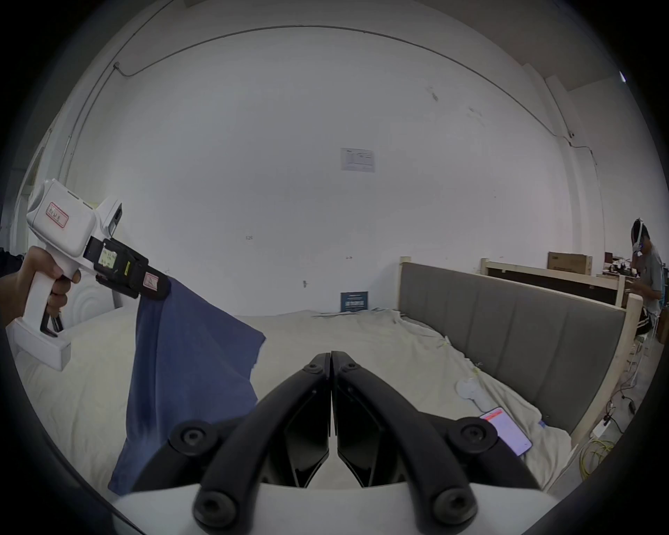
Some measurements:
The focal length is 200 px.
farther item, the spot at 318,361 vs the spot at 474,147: the spot at 474,147
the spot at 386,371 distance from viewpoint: 0.557 m
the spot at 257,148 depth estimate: 1.060 m
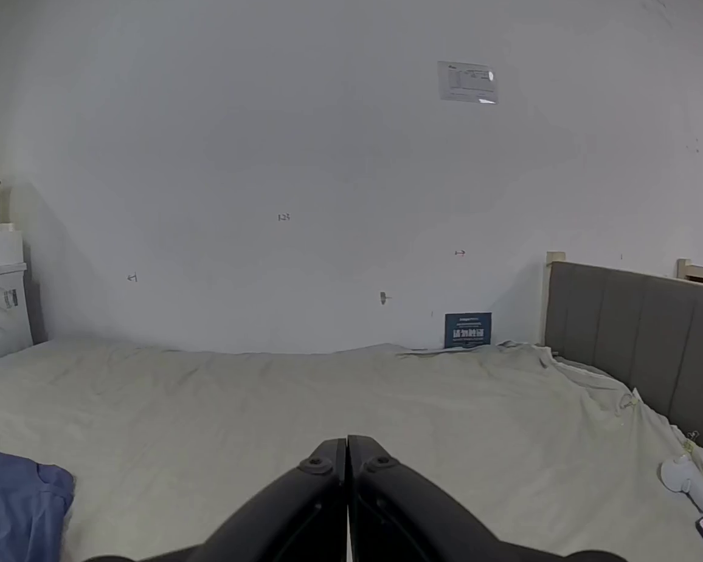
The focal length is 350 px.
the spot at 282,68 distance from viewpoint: 1.104 m
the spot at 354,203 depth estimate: 1.162 m
